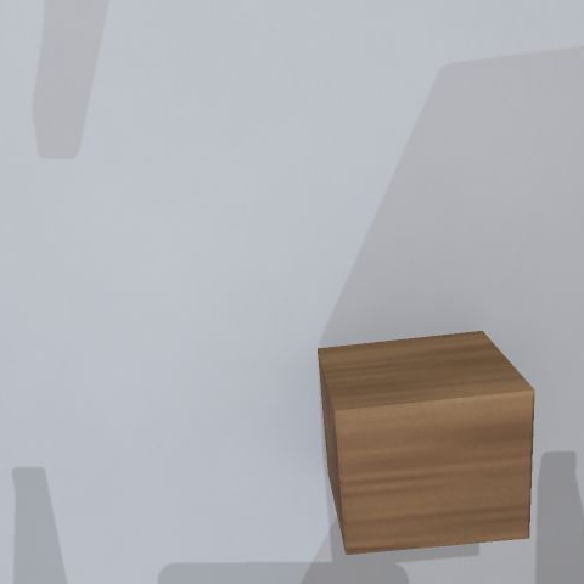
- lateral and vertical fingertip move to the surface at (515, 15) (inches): 1 to the right / 3 up
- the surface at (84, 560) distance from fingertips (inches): 3
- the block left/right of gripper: right
